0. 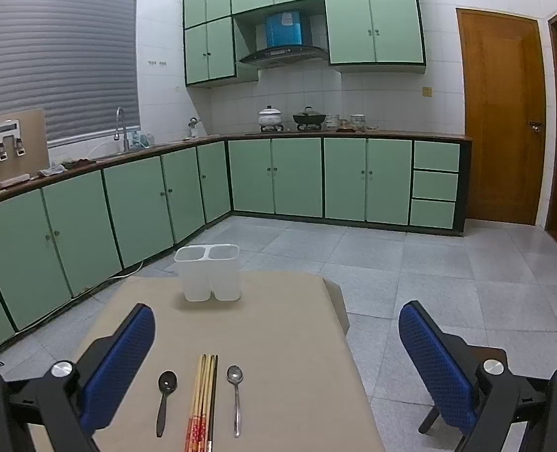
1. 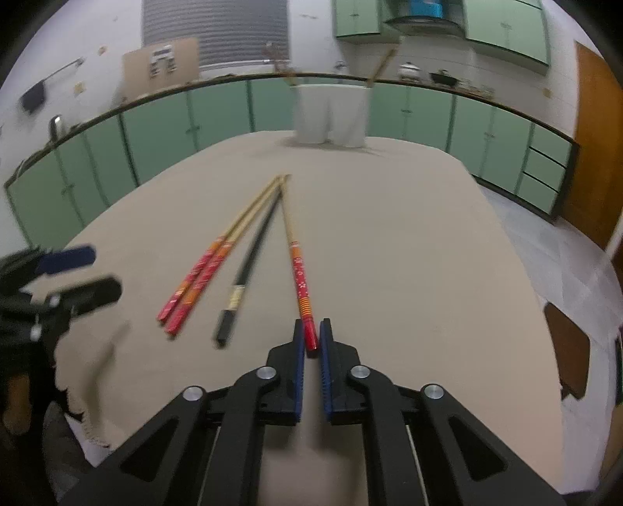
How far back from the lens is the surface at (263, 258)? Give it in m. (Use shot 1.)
Estimated at 0.2 m.
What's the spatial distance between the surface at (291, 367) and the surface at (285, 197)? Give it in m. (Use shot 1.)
That's roughly 0.2 m.
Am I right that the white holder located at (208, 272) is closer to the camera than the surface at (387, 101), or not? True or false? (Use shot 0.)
True
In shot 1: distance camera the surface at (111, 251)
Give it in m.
Maybe 0.2 m.
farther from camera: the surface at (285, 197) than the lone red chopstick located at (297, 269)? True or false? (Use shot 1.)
True
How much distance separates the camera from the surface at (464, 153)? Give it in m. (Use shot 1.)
Roughly 1.6 m from the viewpoint.
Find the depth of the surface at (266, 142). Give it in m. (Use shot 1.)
Close to 0.5 m.
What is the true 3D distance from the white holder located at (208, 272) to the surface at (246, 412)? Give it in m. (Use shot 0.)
Around 0.4 m.
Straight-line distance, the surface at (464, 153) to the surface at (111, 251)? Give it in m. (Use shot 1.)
Best guess: 2.4 m.
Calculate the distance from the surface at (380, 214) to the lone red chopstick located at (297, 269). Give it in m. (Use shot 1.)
It comes to 0.1 m.
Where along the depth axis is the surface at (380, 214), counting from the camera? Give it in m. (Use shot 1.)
It's roughly 0.2 m from the lens.
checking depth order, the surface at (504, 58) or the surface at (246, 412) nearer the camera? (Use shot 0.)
The surface at (246, 412) sits closer.
